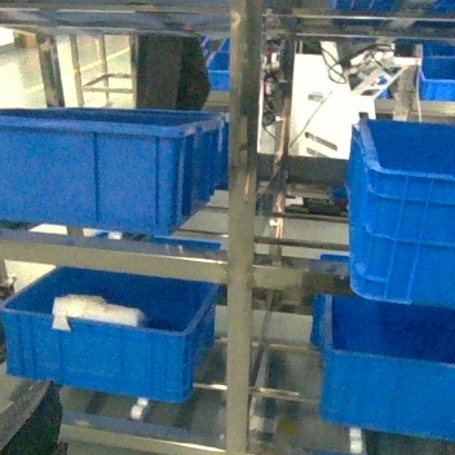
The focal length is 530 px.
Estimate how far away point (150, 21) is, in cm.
100.6
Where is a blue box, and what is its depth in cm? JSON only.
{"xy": [145, 362], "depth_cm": 107.5}
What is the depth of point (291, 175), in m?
1.469
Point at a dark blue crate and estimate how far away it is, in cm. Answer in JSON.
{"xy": [127, 171], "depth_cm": 82.5}
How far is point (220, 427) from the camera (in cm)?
113.8
